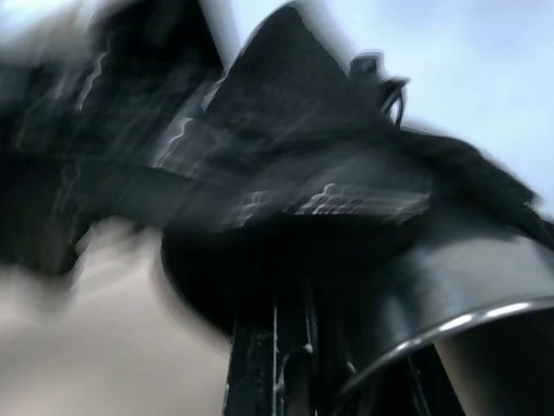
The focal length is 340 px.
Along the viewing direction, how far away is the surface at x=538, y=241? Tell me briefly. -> Measured from the camera, the surface at x=538, y=241 is 6.8 cm away.
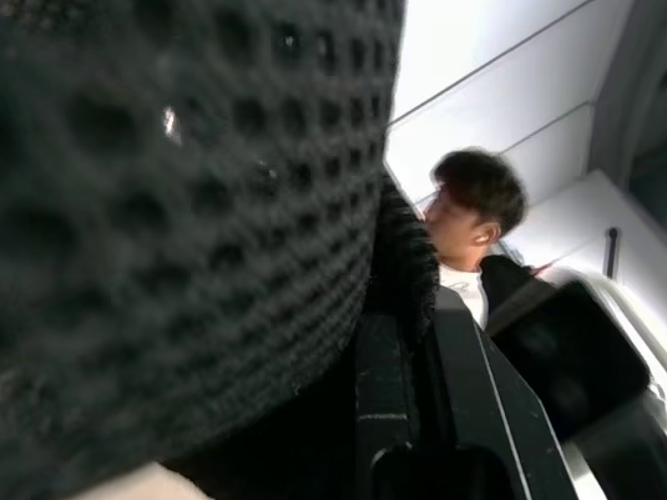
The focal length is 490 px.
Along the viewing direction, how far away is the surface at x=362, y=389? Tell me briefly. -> Measured from the camera, the surface at x=362, y=389 is 6.2 cm away.
